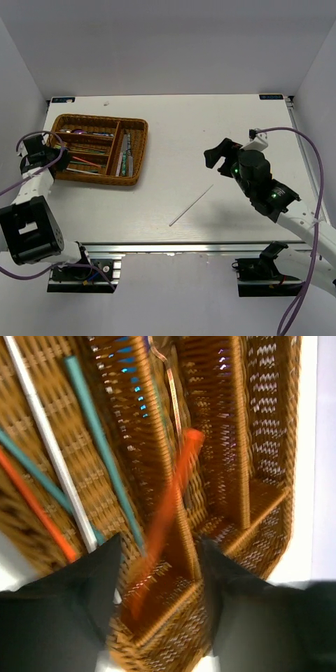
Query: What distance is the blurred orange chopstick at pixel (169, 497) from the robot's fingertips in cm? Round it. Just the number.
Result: 7
